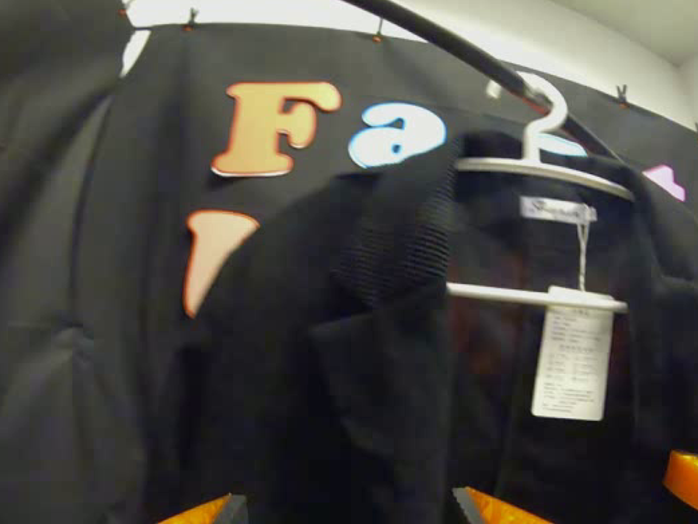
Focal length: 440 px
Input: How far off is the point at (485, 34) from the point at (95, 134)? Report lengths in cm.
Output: 125.8 centimeters
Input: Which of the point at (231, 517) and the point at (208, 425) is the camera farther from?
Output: The point at (208, 425)
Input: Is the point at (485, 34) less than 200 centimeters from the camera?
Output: Yes
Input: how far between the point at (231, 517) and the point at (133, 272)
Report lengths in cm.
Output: 93.6 centimeters
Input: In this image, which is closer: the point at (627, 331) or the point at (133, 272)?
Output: The point at (627, 331)
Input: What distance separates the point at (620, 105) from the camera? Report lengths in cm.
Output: 98.7 centimeters
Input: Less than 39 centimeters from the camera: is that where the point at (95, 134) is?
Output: No
